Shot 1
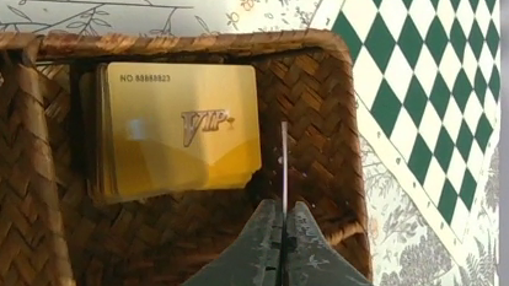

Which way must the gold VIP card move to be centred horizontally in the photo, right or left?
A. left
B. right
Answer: B
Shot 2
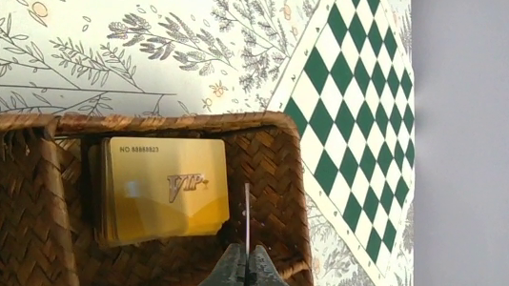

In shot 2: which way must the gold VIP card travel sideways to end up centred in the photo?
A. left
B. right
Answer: B
